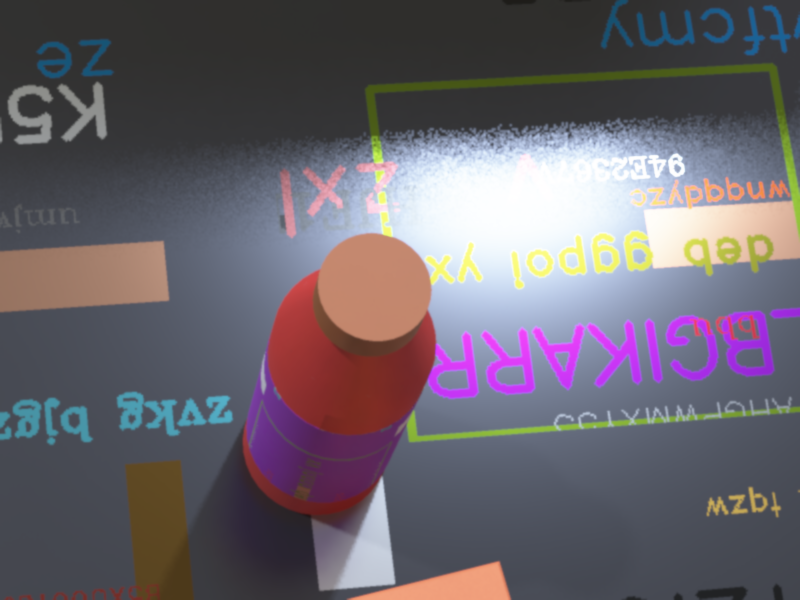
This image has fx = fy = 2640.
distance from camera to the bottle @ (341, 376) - 71 centimetres.
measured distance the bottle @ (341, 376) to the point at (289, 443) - 6 centimetres.
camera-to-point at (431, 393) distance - 84 centimetres.
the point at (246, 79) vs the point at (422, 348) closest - The point at (422, 348).
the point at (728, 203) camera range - 87 centimetres.
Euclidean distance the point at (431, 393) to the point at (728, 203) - 12 centimetres.
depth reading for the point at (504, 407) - 84 centimetres.
